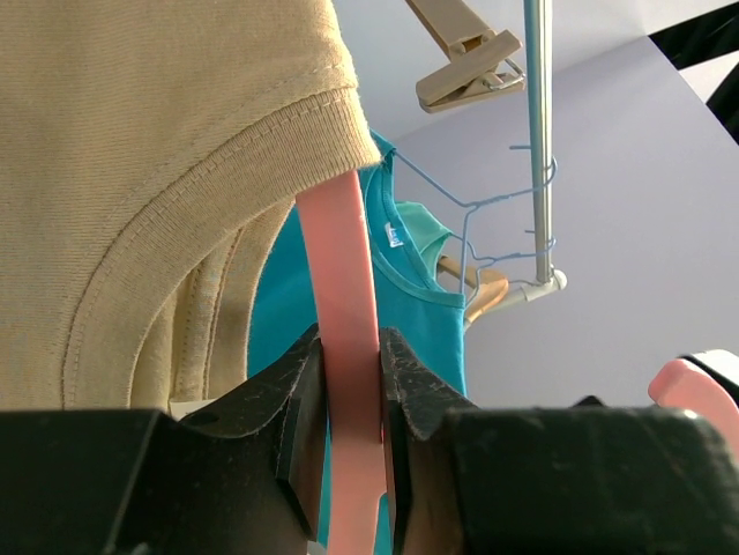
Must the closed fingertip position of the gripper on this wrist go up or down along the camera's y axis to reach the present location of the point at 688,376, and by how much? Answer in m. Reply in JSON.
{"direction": "down", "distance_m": 0.028}

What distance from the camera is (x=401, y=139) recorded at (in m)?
0.929

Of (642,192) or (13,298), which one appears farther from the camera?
(642,192)

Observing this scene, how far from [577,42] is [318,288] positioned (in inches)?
36.72

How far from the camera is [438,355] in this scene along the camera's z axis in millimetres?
426

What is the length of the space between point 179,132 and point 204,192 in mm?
15

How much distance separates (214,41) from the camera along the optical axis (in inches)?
3.84

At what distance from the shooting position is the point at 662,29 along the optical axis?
2.818ft

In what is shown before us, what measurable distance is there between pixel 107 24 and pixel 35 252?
58mm

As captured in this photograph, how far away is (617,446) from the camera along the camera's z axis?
0.032m

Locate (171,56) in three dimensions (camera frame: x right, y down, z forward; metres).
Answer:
(-0.045, -0.051, 0.100)

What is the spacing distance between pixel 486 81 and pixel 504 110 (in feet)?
2.362

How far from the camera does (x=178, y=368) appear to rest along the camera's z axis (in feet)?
0.445

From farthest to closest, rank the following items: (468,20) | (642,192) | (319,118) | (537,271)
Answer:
(642,192) → (537,271) → (468,20) → (319,118)

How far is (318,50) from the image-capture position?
0.093 metres

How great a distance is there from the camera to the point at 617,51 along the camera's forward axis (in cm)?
86.0

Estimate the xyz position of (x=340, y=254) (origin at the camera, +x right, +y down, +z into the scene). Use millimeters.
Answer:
(-8, -7, 108)

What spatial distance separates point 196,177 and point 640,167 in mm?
870

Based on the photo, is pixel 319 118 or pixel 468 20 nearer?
pixel 319 118

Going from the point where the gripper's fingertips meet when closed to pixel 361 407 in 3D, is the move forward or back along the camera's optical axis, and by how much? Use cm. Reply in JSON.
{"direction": "back", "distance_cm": 3.6}

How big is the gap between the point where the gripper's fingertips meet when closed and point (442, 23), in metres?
0.232

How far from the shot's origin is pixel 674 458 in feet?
0.107

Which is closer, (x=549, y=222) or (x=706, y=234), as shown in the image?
(x=549, y=222)

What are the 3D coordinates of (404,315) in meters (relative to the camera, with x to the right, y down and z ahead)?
(0.031, 0.030, 0.445)

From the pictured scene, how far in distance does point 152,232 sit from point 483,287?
0.547 meters

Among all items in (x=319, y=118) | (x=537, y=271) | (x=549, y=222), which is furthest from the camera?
(x=537, y=271)

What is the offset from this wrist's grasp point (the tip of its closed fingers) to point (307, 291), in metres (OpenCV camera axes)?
(-0.062, -0.008, 0.320)
